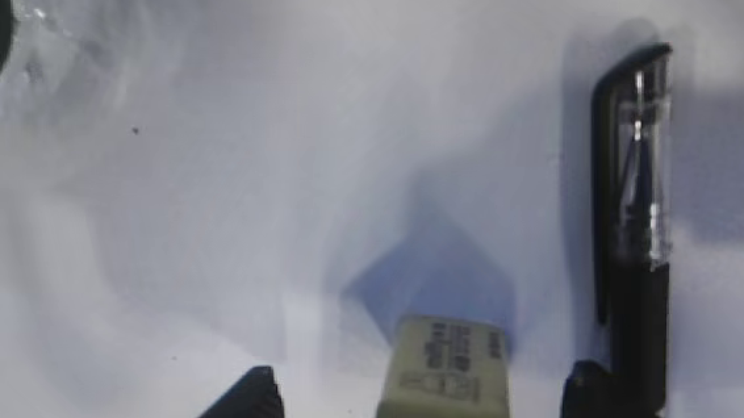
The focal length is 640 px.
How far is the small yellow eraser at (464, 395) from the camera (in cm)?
10.8
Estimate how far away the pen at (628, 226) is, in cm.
11.2
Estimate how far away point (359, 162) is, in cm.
12.4
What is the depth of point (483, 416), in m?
0.105
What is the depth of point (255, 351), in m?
0.141
